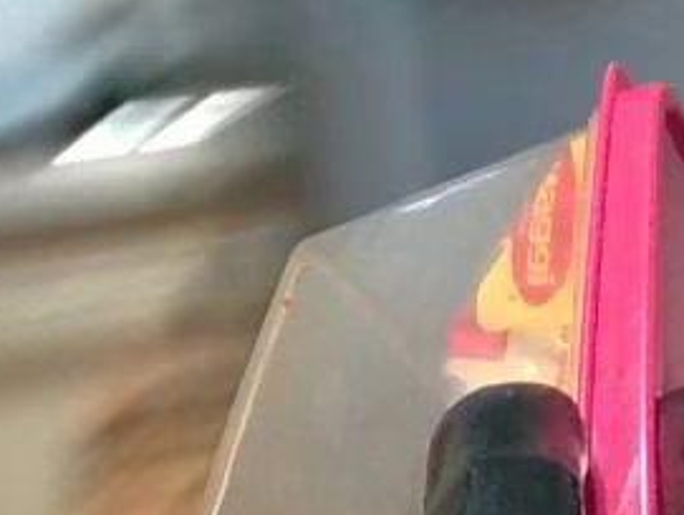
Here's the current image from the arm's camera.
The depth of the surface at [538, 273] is 13.8 cm.
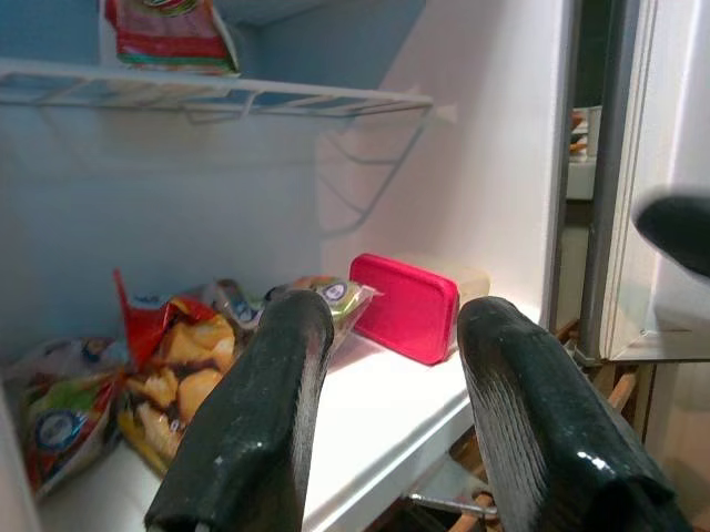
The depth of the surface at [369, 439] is 24.2 cm.
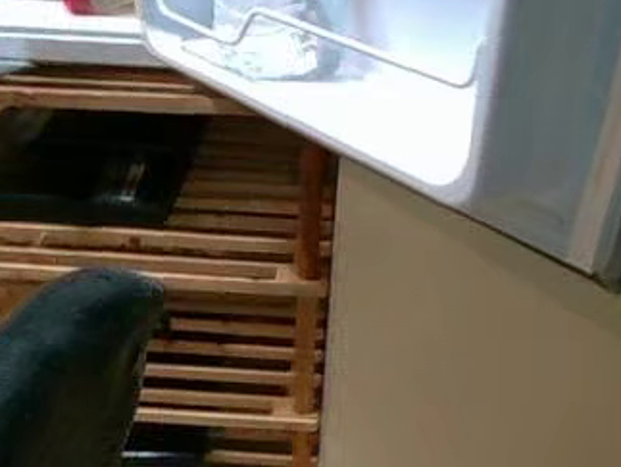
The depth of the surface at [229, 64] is 46.7 cm.
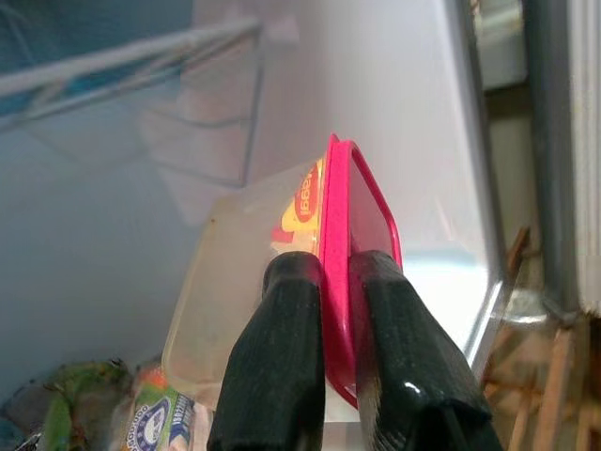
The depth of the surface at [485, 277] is 24.0 cm.
